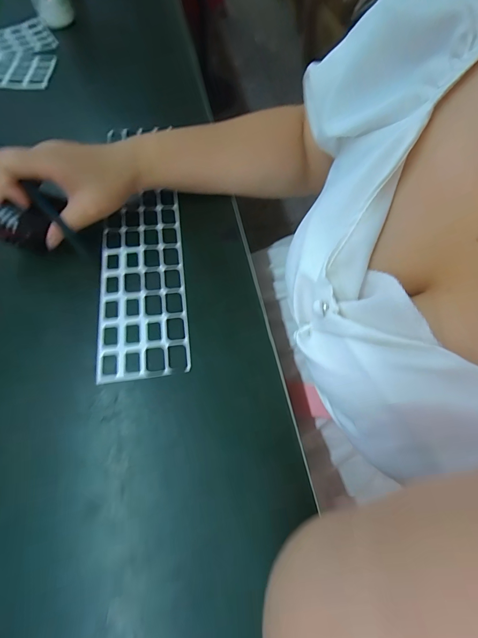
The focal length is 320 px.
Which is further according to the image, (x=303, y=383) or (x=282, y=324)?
(x=282, y=324)

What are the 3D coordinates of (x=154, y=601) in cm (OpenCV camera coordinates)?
(-5.2, 17.5, 19.8)

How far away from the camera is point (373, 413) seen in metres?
0.18

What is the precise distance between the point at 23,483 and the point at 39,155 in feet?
0.82

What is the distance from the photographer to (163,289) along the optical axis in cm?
30.1

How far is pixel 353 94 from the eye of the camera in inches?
8.01

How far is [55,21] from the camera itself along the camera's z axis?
19.45 inches

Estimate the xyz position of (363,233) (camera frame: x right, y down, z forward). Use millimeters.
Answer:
(76, -52, 196)

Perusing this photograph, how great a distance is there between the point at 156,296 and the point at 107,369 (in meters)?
0.08

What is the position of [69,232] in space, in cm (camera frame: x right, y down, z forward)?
(-15.6, -7.9, 29.4)

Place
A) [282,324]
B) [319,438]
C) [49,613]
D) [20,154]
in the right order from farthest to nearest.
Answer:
1. [282,324]
2. [319,438]
3. [20,154]
4. [49,613]

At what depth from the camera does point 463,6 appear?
15.7 centimetres

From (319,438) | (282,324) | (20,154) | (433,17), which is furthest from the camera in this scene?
(282,324)

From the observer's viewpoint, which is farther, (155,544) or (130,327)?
(130,327)

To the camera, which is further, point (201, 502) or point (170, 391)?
point (170, 391)

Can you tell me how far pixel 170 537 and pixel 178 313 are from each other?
0.553 feet

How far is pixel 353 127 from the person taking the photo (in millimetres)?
211

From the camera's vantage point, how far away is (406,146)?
17.9cm

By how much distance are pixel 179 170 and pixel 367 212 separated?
199mm

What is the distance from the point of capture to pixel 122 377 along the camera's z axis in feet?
0.86

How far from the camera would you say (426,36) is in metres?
0.17

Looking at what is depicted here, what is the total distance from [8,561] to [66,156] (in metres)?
0.30

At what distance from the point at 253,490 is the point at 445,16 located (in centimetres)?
29.6
